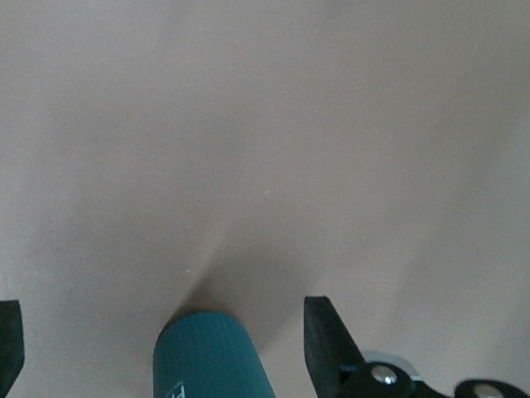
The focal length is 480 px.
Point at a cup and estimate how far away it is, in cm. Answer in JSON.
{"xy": [211, 376], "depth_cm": 28.9}
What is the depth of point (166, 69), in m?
0.311
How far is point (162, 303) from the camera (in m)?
0.348
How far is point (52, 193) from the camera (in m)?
0.319
